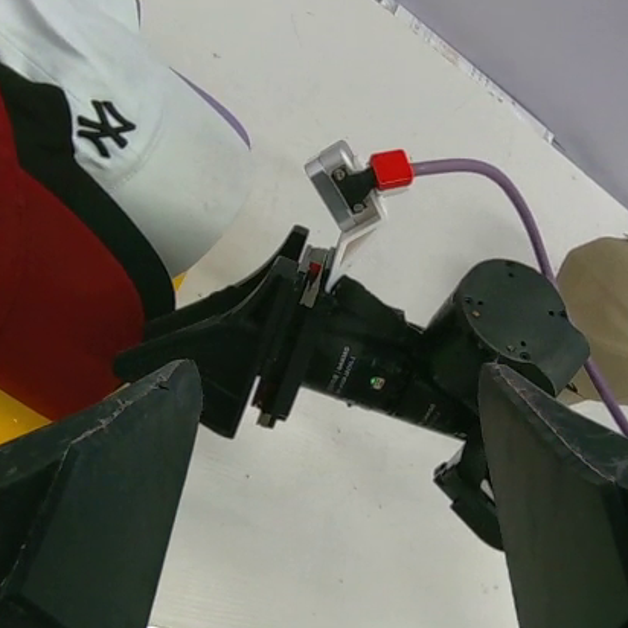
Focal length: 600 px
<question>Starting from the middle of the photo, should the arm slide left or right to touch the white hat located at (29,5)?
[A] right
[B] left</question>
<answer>[B] left</answer>
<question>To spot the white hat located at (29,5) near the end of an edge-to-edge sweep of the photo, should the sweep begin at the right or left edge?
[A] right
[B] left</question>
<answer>[A] right</answer>
